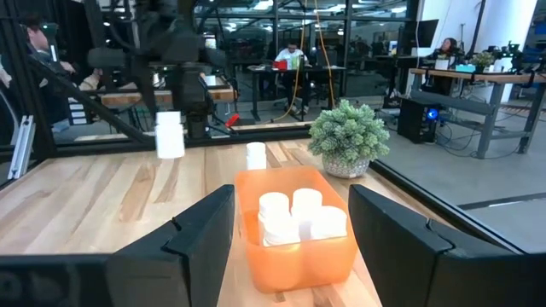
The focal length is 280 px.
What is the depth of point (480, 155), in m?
3.04
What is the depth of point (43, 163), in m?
0.65
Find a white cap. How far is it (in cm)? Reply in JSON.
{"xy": [165, 118], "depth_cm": 41.2}
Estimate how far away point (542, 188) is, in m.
2.40
